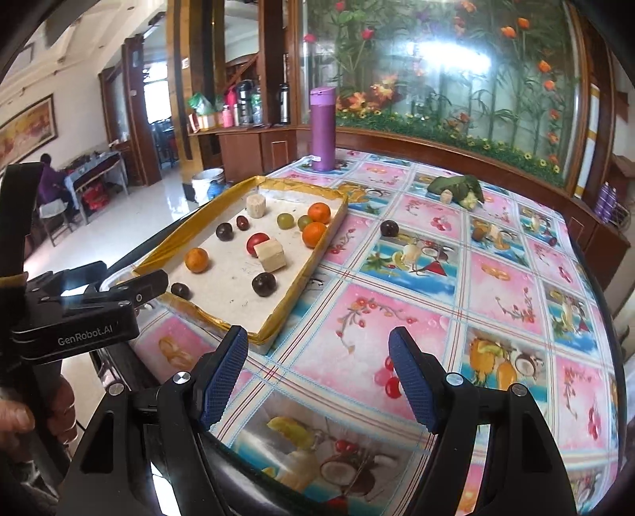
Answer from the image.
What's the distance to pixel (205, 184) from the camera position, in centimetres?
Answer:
It's about 172 centimetres away.
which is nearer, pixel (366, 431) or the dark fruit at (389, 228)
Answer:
Should be pixel (366, 431).
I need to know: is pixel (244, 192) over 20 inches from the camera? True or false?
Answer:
False.
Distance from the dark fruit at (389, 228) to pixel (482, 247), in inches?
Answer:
7 inches or so.
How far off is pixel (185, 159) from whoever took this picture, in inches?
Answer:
It's about 78 inches away.
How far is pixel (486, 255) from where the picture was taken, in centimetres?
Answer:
It's about 32 centimetres away.
